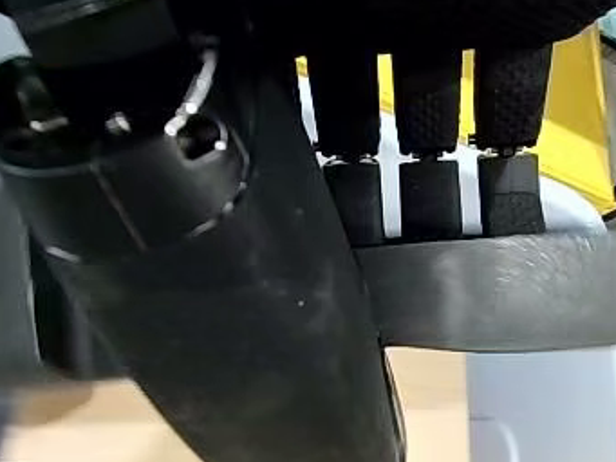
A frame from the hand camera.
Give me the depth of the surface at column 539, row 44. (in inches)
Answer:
About 2.8 in.
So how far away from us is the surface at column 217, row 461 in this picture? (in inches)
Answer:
About 3.0 in.
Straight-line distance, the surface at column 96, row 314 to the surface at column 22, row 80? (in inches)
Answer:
About 1.0 in.
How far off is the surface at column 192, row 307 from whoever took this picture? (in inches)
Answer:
About 2.5 in.
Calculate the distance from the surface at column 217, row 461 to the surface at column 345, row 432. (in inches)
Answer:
About 0.7 in.
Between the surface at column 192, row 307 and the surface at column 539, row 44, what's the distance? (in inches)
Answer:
About 2.2 in.
